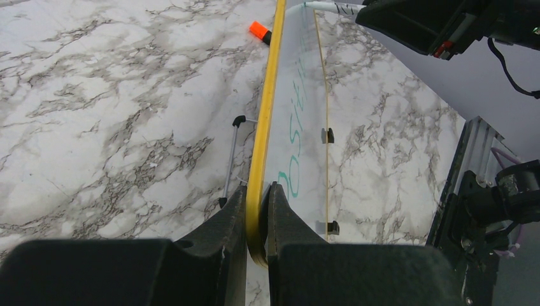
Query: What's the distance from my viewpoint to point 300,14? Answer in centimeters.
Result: ~26 centimeters
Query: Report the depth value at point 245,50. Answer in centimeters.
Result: ~51 centimeters
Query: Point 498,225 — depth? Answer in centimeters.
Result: ~53 centimeters
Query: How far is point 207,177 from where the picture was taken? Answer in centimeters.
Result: ~38 centimeters
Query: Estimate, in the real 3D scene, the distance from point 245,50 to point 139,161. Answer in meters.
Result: ~0.29 meters
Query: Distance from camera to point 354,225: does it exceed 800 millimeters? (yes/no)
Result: No
